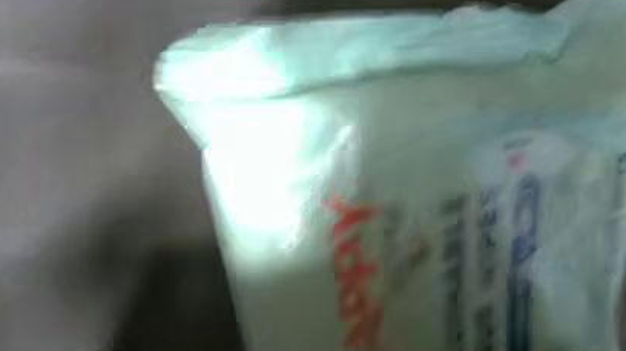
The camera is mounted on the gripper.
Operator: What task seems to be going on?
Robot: Handling a packet of wipes
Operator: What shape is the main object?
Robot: Roughly rectangular
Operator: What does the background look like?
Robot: Blurry gray surface with dark shadows
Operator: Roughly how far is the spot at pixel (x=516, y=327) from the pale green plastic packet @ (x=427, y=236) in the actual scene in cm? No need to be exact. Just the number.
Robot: 2
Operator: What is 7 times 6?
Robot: 42
